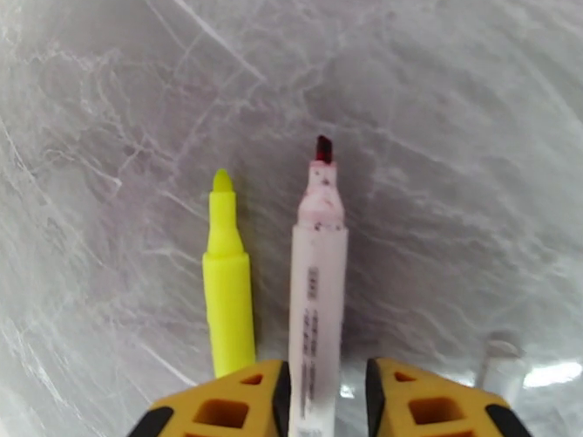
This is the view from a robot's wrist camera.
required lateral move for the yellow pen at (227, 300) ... left
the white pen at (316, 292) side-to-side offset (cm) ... 0.6 to the left
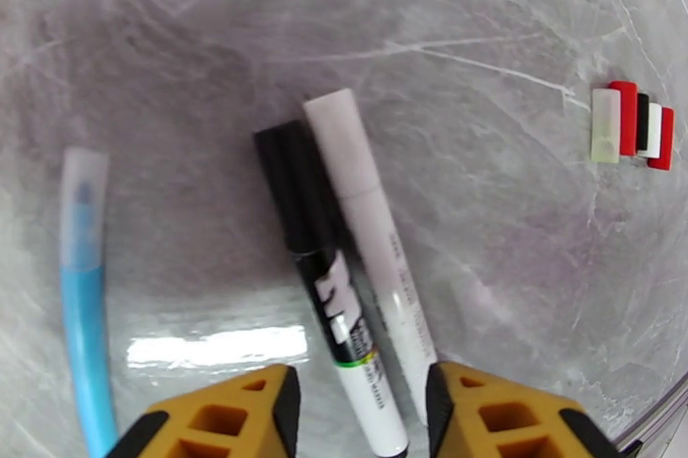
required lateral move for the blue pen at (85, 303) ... left
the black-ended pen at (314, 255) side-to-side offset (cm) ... 1.8 to the left
